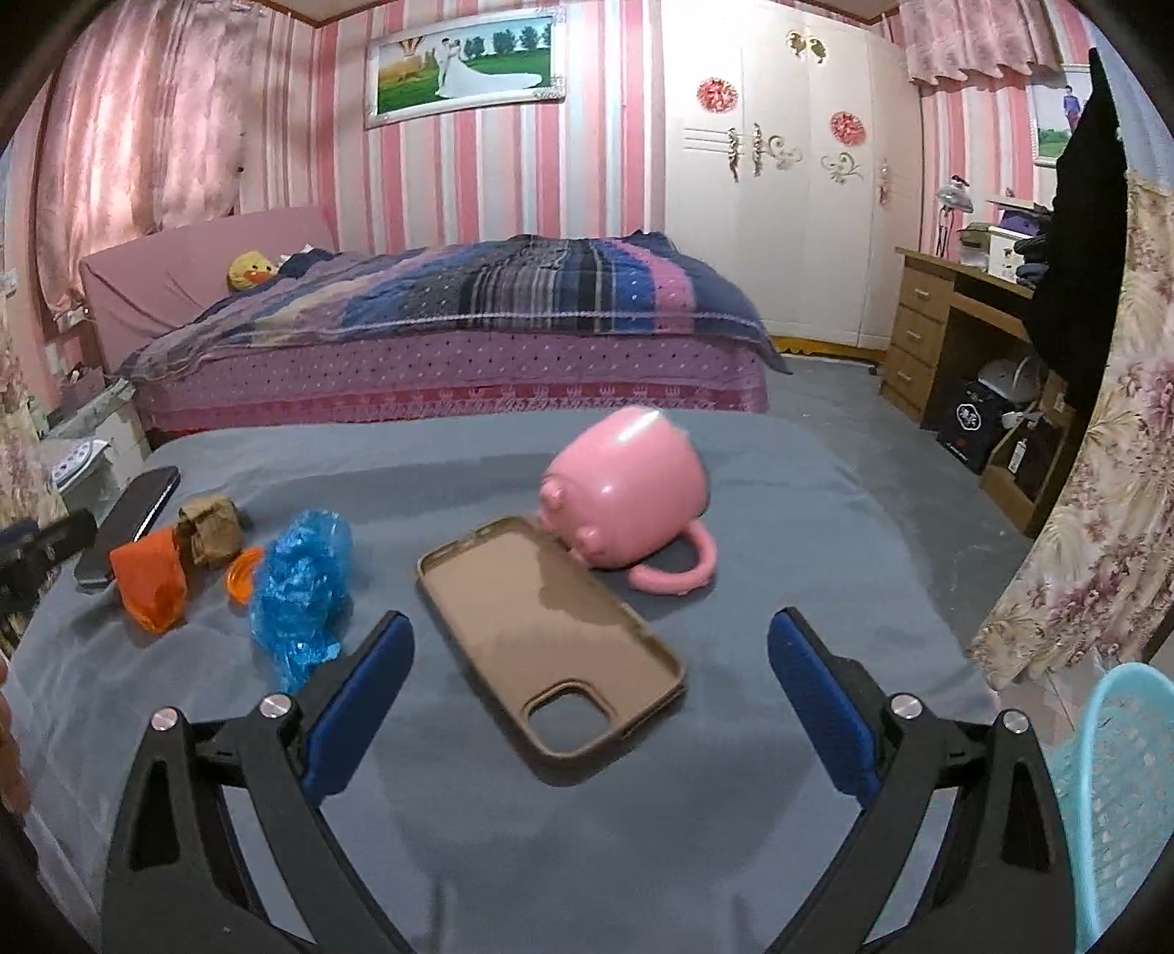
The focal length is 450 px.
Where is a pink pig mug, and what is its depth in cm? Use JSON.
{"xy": [629, 485], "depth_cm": 22.1}
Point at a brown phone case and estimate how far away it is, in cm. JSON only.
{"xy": [536, 624], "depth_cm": 21.3}
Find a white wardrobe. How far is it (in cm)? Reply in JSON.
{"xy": [800, 216], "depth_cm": 190.5}
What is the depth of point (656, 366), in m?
0.979
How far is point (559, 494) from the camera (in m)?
0.224
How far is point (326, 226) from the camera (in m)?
2.401
